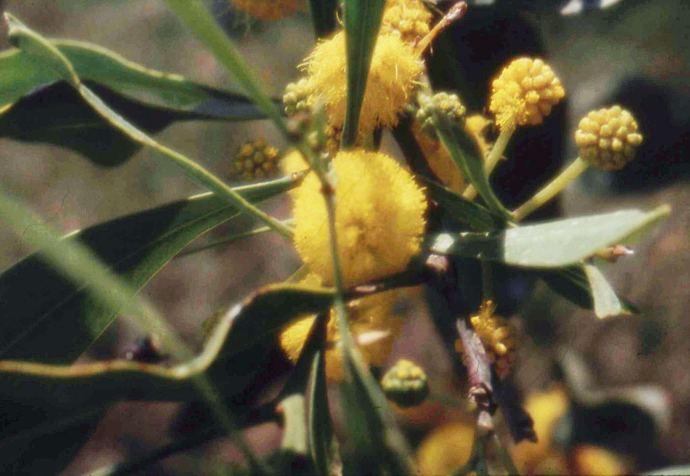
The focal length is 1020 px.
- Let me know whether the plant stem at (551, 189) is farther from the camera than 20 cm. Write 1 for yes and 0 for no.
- 0
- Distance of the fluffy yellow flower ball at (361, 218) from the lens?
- Roughly 7.7 cm from the viewpoint.
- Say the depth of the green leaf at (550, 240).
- 7.2 cm or so.
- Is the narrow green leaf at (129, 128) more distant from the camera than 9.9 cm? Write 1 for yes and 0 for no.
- 0
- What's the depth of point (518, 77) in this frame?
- That's 8.4 cm.
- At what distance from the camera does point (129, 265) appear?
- Depth: 8.6 cm.
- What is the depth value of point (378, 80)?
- It's 8.4 cm away.
